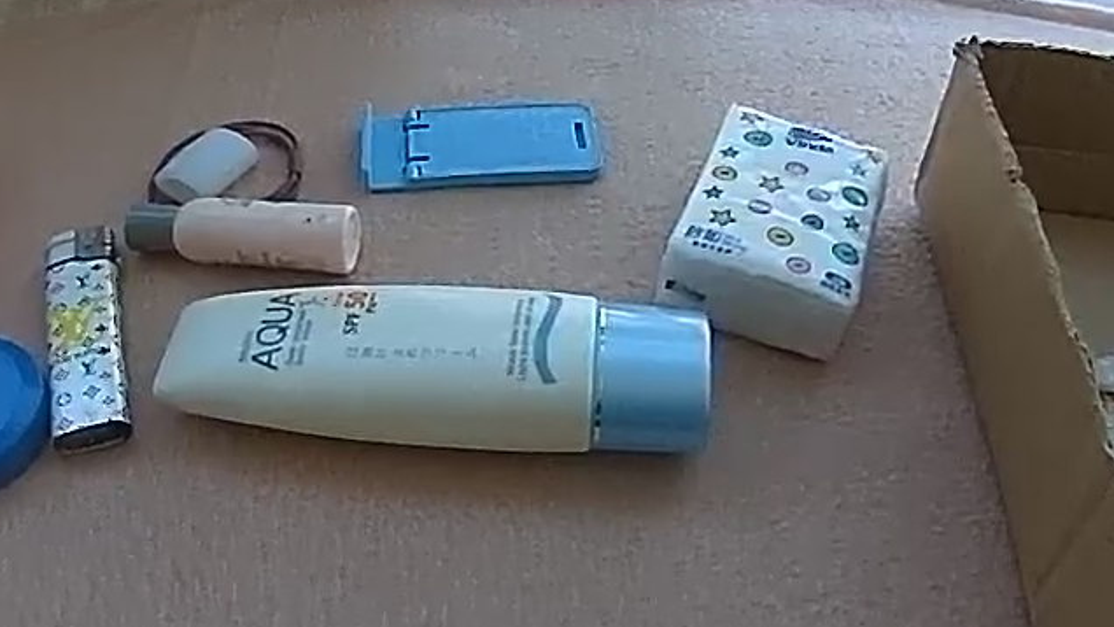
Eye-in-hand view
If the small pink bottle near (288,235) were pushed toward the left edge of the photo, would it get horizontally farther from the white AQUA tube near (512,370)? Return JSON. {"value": "yes"}
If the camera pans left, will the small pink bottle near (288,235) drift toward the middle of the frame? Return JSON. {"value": "yes"}
